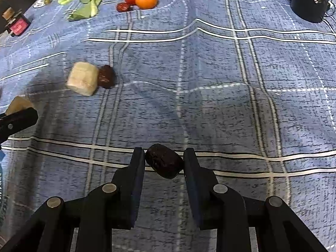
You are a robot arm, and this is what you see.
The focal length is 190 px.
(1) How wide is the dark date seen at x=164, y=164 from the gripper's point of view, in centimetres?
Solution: Around 1.9 centimetres, I'd say.
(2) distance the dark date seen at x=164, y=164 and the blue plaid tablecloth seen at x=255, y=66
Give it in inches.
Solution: That's roughly 5.2 inches.
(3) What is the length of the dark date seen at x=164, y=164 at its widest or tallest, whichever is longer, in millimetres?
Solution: close to 26 millimetres
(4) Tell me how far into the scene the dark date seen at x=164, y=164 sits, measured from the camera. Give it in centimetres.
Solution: Roughly 11.3 centimetres.
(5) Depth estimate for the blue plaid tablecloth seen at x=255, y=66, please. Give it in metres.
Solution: 0.168 metres from the camera.
